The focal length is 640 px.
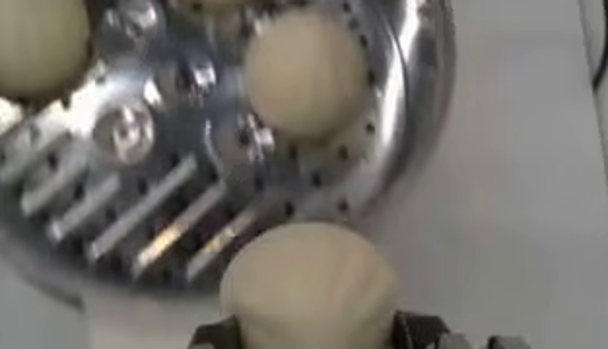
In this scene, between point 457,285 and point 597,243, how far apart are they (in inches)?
5.51

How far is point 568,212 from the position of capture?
581 millimetres

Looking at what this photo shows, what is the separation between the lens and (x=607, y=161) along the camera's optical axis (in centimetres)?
59.9

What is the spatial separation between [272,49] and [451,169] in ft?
0.866

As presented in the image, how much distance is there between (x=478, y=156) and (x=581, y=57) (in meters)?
0.154

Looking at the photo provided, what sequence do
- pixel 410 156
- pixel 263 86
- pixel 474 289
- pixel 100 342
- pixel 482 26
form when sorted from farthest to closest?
1. pixel 482 26
2. pixel 474 289
3. pixel 263 86
4. pixel 410 156
5. pixel 100 342

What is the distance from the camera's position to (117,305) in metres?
0.293

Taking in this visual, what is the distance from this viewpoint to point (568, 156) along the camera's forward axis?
1.965ft

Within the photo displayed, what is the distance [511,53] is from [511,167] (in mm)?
115

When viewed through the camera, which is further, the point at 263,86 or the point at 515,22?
the point at 515,22

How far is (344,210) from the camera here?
384mm

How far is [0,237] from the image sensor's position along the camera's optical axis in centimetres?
34.1

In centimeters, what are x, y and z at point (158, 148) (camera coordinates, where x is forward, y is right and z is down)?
(38.1, -8.7, -1.5)

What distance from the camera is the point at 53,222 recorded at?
358mm

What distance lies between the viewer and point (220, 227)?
37.2 cm

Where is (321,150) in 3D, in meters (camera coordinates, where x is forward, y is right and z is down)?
(0.393, 0.011, -0.015)

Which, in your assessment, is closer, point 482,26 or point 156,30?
point 156,30

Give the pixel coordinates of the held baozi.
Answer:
[305, 293]
